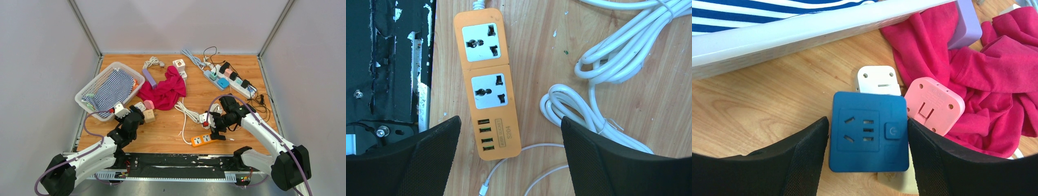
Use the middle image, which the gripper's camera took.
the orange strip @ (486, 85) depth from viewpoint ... 18.1 centimetres.
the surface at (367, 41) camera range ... 19.5 centimetres.
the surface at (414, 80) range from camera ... 21.0 centimetres.
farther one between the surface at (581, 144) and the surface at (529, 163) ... The surface at (529, 163).
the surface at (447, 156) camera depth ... 12.2 centimetres.
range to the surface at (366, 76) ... 20.1 centimetres.
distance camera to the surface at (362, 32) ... 19.3 centimetres.
